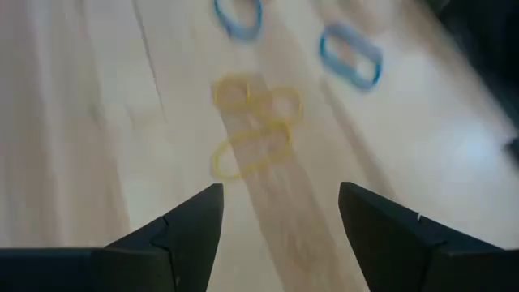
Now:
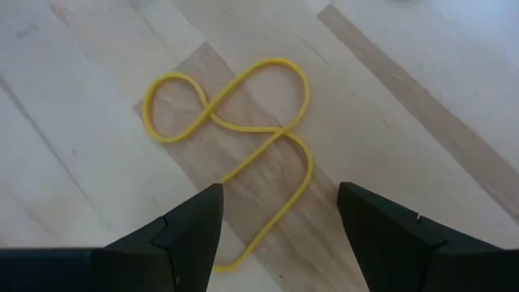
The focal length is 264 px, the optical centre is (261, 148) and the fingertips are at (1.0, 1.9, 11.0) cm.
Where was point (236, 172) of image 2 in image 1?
[252, 136]
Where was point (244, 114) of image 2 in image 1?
[265, 112]
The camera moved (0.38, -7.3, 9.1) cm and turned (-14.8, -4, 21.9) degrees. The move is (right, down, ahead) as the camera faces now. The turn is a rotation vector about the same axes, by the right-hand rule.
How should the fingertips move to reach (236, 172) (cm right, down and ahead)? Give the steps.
Same point in image 1: (252, 136)
Lens distortion: small
With the camera's turn undone = (252, 136) rotated by (14.8, 4, -21.9) degrees = (253, 68)
Parallax in y = 68 - 172 = -104 px
Pixels from centre = 68 - 148 = -80 px
Depth = (focal length * move down - pixels from centre * move ahead) / parallax = (264 * (-7.3) - (-80) * 9.1) / (-104) = (-1927.2 - (-728)) / (-104) = -1199.2 / (-104) = 11.5 cm
Right of the camera = (x - centre x) * depth / focal length = (236 - 261) * 11.5 / 264 = -1.1 cm
Down from the camera = (y - centre y) * depth / focal length = (172 - 148) * 11.5 / 264 = 1.0 cm
From the fingertips = (right, down, depth) - fingertips = (-1.1, 1.0, 11.5) - (1.0, 1.9, 11.0) = (-2.1, -0.9, 0.5) cm
Would the fingertips close on that exact spot? maybe
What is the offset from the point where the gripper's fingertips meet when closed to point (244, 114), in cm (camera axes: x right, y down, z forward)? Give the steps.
Same point in image 1: (265, 112)
Lens distortion: small
With the camera's turn undone = (265, 112) rotated by (14.8, 4, -21.9) degrees = (256, 37)
Parallax in y = 37 - 114 = -77 px
Pixels from centre = 37 - 148 = -111 px
Depth = (focal length * move down - pixels from centre * move ahead) / parallax = (264 * (-7.3) - (-111) * 9.1) / (-77) = (-1927.2 - (-1010.1)) / (-77) = -917.1 / (-77) = 11.9 cm
Right of the camera = (x - centre x) * depth / focal length = (244 - 261) * 11.9 / 264 = -0.8 cm
Down from the camera = (y - centre y) * depth / focal length = (114 - 148) * 11.9 / 264 = -1.5 cm
From the fingertips = (right, down, depth) - fingertips = (-0.8, -1.5, 11.9) - (1.0, 1.9, 11.0) = (-1.8, -3.4, 0.9) cm
Would the fingertips close on that exact spot? no
